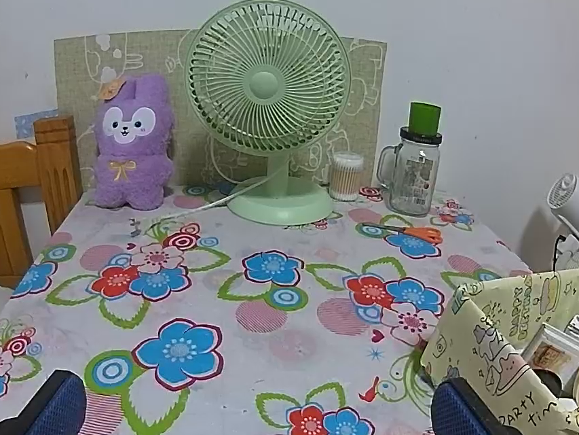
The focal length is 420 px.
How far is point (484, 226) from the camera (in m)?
0.646
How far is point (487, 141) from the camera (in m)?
0.761
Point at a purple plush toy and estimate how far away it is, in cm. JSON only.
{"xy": [132, 128], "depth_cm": 61.9}
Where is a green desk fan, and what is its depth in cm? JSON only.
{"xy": [268, 69], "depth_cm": 47.4}
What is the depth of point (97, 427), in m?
0.294
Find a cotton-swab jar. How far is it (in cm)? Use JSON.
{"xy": [347, 164], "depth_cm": 68.8}
